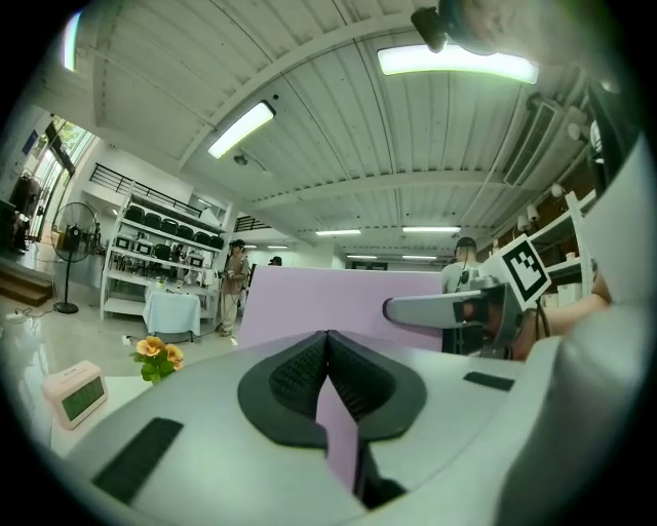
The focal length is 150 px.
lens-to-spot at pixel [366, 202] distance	3.1 meters
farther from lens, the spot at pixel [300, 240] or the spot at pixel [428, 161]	the spot at pixel [300, 240]
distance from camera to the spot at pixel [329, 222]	4.3 meters
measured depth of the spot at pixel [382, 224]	3.9 meters
